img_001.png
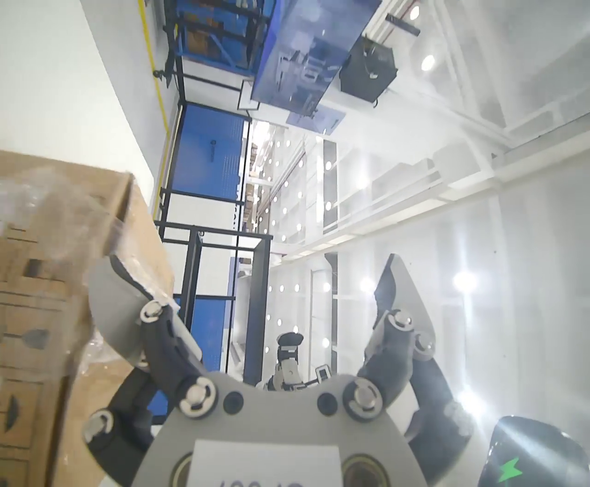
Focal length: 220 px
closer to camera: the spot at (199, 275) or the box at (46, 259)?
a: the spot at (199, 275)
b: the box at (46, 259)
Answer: b
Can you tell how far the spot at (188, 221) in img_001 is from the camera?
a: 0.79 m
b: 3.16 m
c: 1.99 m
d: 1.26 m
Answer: b
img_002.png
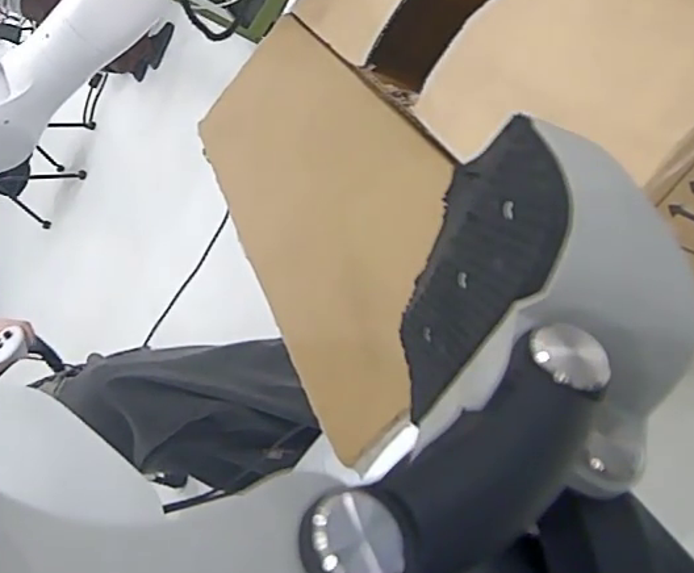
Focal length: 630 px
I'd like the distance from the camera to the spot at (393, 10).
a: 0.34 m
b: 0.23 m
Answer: a
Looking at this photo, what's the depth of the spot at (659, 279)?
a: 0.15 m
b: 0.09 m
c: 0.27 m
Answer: b
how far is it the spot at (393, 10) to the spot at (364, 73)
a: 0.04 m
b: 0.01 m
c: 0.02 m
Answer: a
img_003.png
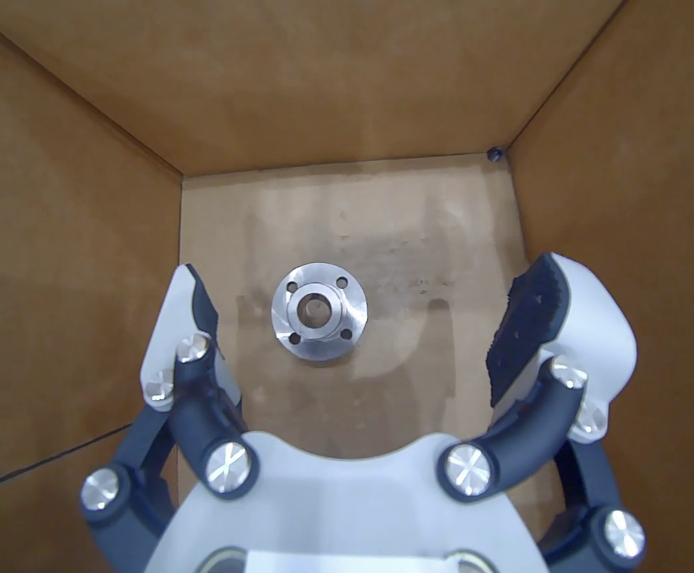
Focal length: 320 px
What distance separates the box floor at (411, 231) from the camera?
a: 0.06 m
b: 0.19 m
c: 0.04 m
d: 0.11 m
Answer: b
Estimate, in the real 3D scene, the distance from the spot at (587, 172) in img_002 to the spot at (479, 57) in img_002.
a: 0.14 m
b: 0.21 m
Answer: b
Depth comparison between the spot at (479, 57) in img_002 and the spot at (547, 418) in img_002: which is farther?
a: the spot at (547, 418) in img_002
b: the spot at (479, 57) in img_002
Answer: b
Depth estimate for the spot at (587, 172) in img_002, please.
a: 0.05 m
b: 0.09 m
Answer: b
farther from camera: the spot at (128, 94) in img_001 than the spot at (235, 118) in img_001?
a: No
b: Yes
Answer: a
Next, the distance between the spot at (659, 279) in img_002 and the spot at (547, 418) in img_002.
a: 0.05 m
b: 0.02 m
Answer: b
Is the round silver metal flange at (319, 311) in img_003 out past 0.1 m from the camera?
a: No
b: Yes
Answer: b
